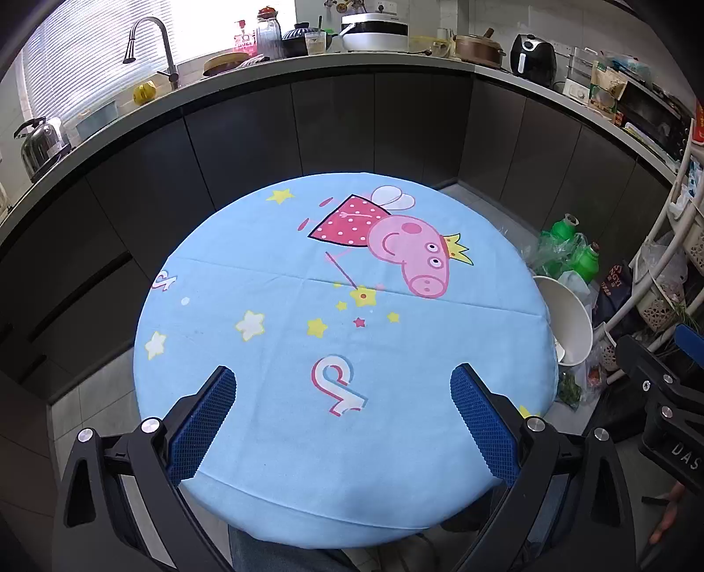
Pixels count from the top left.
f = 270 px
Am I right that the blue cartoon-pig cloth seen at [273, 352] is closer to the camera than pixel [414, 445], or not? nope
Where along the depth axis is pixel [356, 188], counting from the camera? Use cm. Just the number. 45.5
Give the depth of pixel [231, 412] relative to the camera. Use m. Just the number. 0.233
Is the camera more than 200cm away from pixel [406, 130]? nope
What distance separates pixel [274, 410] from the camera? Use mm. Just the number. 235
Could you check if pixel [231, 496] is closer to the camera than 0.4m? yep
